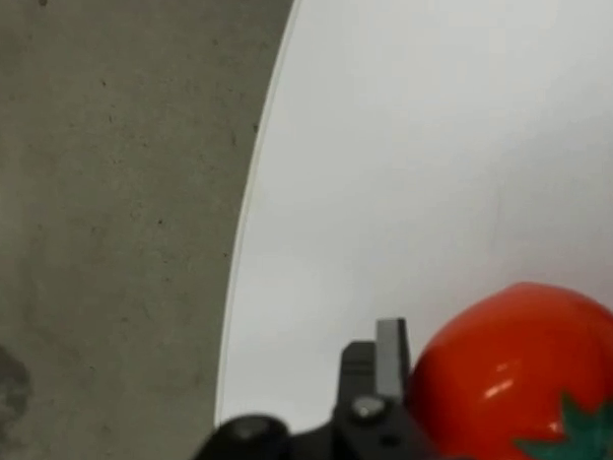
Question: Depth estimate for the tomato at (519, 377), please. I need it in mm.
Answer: 139 mm

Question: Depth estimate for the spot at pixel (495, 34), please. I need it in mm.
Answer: 188 mm

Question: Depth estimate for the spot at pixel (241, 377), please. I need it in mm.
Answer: 228 mm

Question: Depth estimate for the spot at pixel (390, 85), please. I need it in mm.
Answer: 202 mm

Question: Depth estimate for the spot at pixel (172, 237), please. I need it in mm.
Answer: 1043 mm

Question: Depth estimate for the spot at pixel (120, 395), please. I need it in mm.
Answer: 1102 mm

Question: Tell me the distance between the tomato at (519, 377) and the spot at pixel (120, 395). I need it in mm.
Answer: 1034 mm

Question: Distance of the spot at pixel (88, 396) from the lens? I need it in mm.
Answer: 1118 mm

